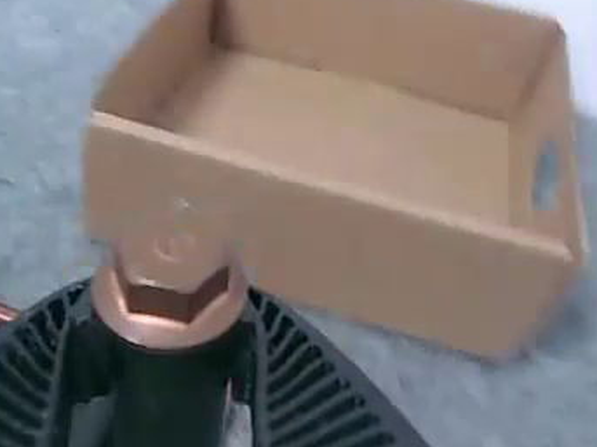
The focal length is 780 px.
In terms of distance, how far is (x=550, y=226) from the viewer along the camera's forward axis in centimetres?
33.5

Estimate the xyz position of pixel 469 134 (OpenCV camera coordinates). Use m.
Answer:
(0.094, -0.049, 0.443)

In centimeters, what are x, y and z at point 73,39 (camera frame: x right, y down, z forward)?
(-13.3, -11.0, 45.1)

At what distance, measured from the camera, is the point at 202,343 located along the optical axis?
11.4cm

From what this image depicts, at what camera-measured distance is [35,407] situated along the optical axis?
0.098m

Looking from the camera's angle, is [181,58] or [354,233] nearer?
[354,233]

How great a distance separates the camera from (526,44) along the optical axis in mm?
427

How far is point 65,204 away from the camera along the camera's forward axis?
354 millimetres

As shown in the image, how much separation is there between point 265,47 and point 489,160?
142 mm

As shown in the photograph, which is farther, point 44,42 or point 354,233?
point 44,42

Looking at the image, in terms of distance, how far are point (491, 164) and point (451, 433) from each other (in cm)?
17.0

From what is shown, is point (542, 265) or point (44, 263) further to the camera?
point (44, 263)

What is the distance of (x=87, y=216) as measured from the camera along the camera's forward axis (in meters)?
0.327

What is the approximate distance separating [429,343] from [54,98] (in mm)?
229

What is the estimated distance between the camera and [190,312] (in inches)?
4.46

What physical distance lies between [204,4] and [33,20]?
0.113 metres

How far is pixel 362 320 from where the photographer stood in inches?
12.99
